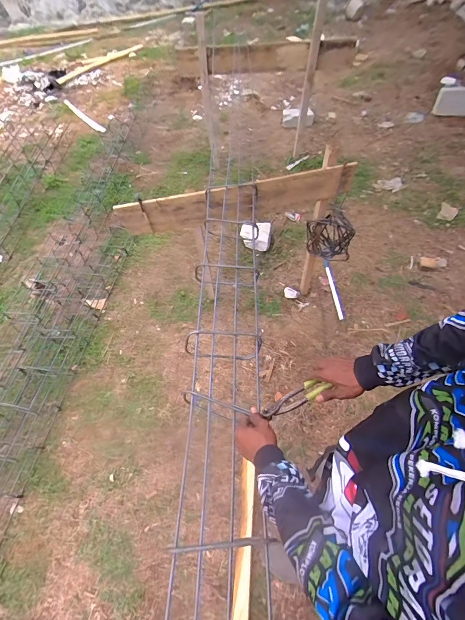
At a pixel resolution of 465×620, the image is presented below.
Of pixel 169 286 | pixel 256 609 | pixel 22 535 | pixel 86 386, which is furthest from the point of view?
pixel 169 286

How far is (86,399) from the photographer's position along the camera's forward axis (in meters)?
1.573

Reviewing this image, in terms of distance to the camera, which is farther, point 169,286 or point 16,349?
point 169,286

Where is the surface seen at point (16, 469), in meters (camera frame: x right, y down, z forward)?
(-0.981, 0.725, 1.401)

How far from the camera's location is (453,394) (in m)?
0.290

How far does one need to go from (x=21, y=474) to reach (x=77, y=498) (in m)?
0.295

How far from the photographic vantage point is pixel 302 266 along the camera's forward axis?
6.460 feet

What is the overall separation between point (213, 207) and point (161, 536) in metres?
1.319

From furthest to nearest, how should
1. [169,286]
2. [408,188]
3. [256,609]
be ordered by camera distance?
[408,188], [169,286], [256,609]

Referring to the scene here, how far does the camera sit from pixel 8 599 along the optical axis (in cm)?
115.2

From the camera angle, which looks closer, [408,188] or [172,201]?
[172,201]

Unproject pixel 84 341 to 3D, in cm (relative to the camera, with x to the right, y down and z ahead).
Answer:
(-84.9, 18.1, 176.9)

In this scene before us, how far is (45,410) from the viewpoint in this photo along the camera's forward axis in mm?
1553

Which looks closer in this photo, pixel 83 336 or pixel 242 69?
pixel 83 336

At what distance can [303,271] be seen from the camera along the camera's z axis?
6.354ft

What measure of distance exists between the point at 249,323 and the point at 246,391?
407 millimetres

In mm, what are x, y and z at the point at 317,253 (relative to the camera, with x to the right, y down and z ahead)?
(411, -274, 1494)

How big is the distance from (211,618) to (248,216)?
1453 mm

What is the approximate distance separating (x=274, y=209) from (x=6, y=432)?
161.0cm

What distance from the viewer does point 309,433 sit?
139.0 centimetres

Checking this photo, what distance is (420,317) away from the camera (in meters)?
1.640

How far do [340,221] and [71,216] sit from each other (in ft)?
6.731

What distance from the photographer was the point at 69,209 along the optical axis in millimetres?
2416
